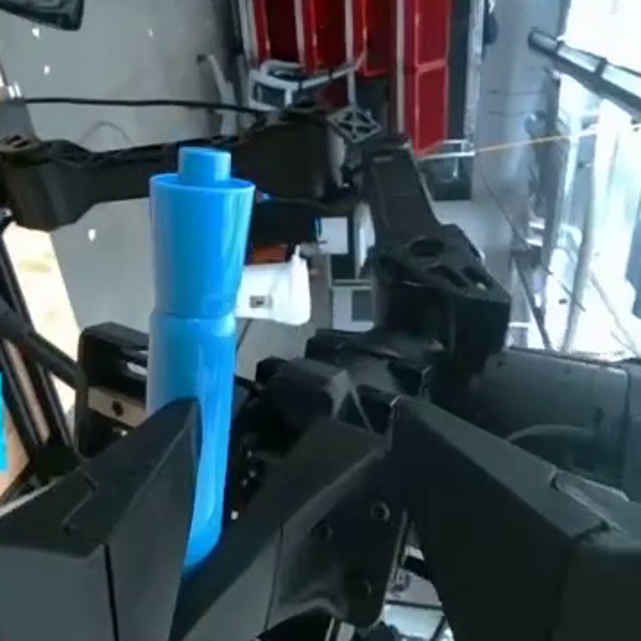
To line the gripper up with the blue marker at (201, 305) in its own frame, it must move 2.3 cm up.
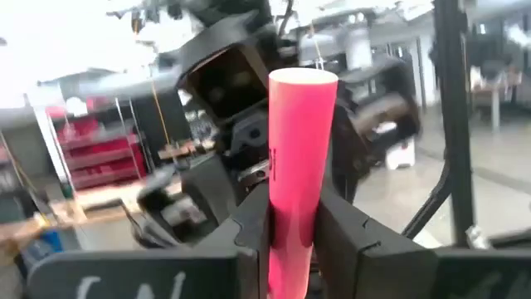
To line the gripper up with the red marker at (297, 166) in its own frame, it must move 2.5 cm up.
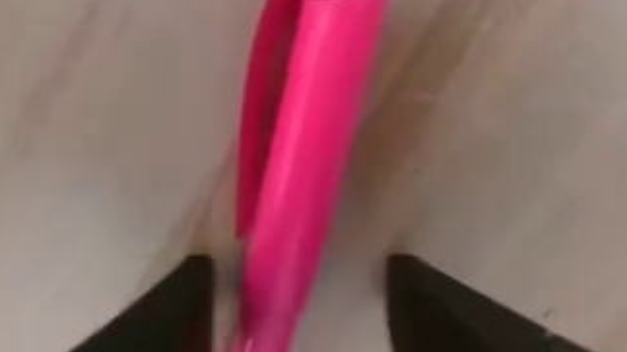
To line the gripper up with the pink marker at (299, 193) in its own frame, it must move 2.1 cm up.
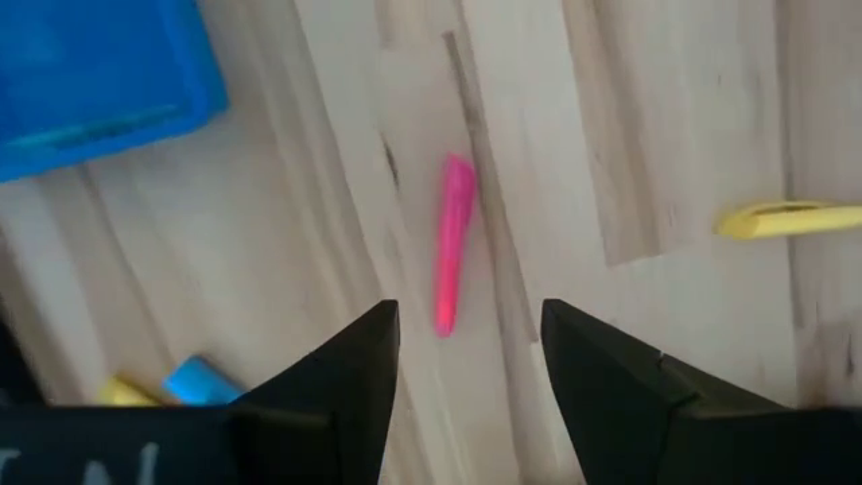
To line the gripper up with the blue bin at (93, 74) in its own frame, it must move 6.2 cm up.
